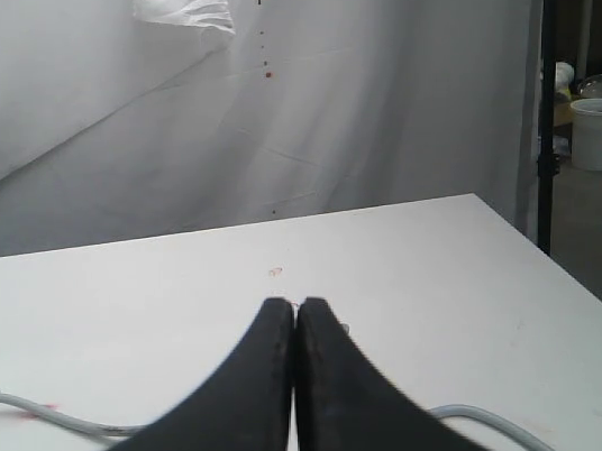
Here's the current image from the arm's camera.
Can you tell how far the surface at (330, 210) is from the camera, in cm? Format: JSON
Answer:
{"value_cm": 97.3}
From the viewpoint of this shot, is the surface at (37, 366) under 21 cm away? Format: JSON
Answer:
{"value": false}
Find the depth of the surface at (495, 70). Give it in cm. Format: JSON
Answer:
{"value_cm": 91.6}
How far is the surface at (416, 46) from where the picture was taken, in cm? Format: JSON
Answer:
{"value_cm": 88.4}
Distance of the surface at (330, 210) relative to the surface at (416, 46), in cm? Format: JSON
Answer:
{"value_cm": 30.4}
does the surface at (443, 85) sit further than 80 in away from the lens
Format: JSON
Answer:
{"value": false}
